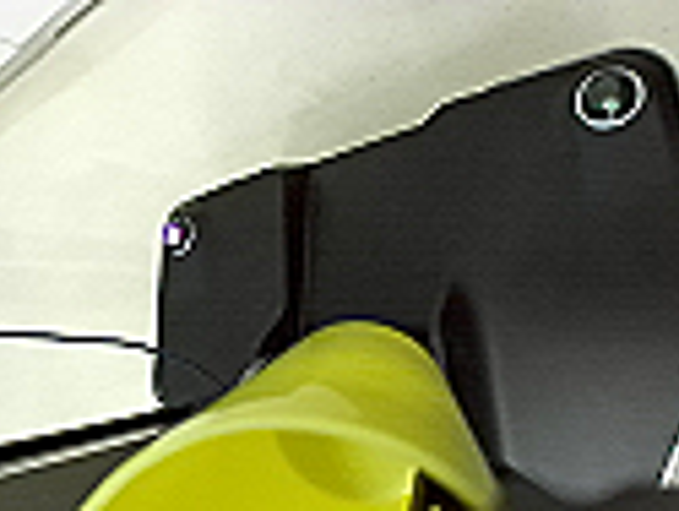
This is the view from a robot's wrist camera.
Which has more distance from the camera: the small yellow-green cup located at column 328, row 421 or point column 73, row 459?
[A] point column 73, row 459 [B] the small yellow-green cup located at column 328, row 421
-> A
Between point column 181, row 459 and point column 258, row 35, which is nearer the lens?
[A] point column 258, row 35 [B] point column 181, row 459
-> B
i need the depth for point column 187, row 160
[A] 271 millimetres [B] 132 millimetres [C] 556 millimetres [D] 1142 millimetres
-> D
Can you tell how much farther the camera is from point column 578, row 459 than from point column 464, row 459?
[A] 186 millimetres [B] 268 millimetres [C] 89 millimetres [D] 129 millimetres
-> B
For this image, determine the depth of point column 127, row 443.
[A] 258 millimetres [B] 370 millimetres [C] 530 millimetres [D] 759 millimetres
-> A
